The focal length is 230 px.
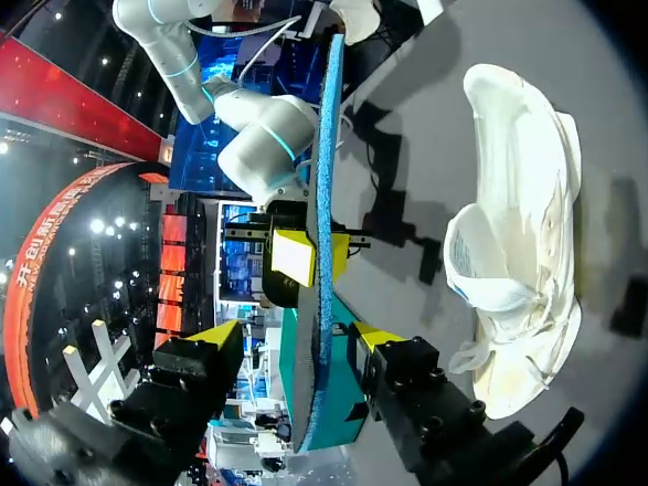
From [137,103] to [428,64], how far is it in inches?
258.90

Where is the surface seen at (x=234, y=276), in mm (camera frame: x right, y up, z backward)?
(-2366, -906, -5864)

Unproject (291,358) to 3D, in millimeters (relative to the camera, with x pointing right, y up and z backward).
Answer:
(-102, -391, -718)

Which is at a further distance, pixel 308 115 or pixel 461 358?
pixel 308 115

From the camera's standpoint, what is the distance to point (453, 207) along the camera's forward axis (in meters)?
0.277

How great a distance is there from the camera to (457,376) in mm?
226

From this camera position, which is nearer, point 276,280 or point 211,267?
point 276,280

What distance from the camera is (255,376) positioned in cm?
449.2

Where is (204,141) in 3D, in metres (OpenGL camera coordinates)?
(-1.105, 0.953, -1.844)

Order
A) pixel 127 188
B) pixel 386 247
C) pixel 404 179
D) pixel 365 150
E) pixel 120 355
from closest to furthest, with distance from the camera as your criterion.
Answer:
pixel 404 179, pixel 386 247, pixel 365 150, pixel 120 355, pixel 127 188

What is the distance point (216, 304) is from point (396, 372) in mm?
6726

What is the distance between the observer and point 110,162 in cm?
330.1

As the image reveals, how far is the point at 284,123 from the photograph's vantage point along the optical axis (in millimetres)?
313

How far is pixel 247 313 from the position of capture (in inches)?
239.04

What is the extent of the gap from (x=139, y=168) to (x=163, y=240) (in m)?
2.168

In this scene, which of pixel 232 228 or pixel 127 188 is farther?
pixel 127 188

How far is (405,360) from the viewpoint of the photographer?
6.9cm

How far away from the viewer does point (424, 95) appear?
312 mm

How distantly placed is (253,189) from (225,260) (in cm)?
600.9

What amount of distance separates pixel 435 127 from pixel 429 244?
0.180 m

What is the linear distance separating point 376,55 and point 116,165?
533.1 centimetres

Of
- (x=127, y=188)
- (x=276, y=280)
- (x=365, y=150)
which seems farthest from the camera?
(x=127, y=188)

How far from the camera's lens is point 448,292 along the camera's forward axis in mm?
274
